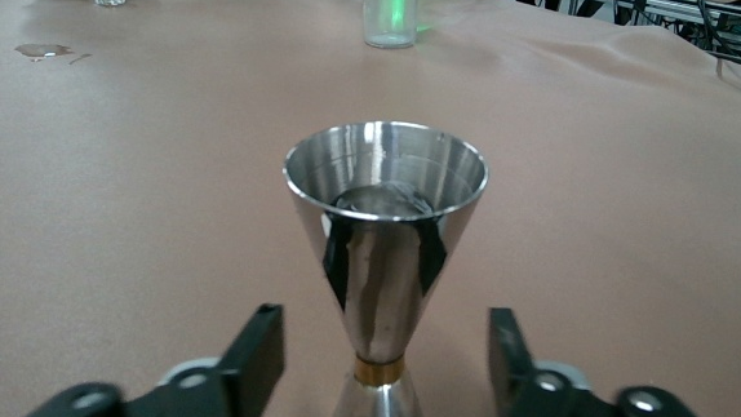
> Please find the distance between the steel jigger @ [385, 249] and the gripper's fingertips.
approximately 0.066m
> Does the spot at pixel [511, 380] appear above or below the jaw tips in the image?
below
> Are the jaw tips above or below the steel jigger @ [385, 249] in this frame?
below
